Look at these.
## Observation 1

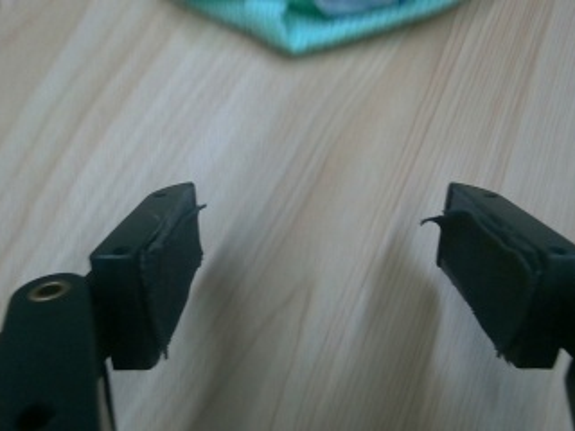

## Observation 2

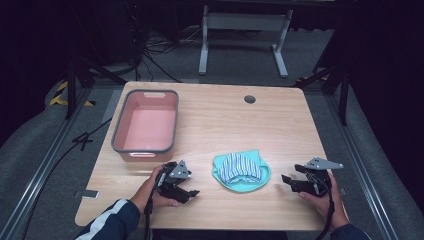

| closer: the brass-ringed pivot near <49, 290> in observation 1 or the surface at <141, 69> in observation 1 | the brass-ringed pivot near <49, 290> in observation 1 |
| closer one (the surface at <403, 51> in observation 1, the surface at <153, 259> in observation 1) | the surface at <153, 259> in observation 1 |
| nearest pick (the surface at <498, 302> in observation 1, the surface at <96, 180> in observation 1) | the surface at <498, 302> in observation 1 |
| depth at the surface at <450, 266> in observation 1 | 0.094 m |
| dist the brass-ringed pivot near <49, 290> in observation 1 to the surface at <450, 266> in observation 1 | 0.085 m |
